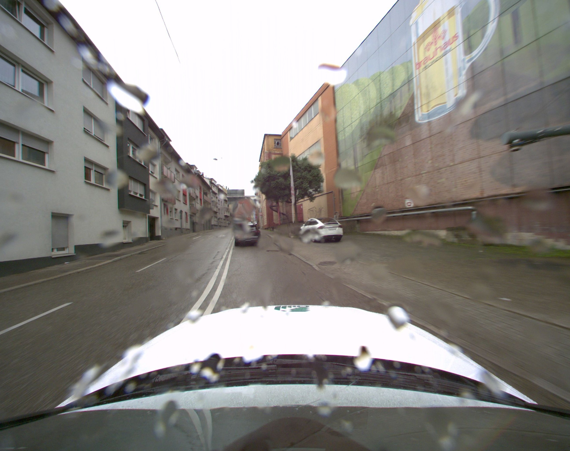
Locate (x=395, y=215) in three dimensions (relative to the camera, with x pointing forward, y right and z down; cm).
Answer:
(1654, 830, -70)

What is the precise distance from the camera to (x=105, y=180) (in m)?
13.9

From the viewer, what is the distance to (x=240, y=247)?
564 inches

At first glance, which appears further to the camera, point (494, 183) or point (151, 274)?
point (494, 183)

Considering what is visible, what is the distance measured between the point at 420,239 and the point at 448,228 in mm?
2720

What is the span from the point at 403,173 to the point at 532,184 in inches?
282

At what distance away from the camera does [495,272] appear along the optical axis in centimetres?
630

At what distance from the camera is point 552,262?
24.4ft

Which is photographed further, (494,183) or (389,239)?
(389,239)

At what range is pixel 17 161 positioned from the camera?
28.4ft

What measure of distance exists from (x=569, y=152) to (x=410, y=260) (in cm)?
857

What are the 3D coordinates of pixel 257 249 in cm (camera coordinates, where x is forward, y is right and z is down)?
(1387, -207, 162)

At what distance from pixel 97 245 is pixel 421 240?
20083 mm

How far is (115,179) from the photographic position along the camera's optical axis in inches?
575

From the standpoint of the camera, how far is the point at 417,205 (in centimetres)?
1553

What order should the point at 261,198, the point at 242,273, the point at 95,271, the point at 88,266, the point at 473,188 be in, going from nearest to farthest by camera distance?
the point at 242,273 → the point at 95,271 → the point at 88,266 → the point at 473,188 → the point at 261,198

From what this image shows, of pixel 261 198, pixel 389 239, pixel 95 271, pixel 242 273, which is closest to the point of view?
pixel 242 273

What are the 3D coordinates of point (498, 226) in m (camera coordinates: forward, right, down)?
(11.21, 11.00, 0.13)

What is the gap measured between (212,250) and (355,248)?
8543mm

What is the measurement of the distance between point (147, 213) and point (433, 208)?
73.2 feet

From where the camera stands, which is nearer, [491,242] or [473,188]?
[491,242]

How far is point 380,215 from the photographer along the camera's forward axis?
1861 centimetres

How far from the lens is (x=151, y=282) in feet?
20.4
